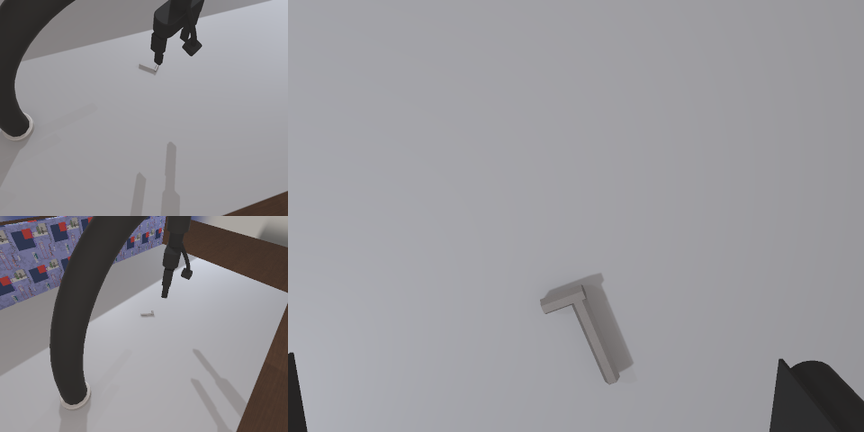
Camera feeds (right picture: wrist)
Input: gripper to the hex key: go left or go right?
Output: Going by the photo, right.
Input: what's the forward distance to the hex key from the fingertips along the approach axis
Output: About 144 mm.
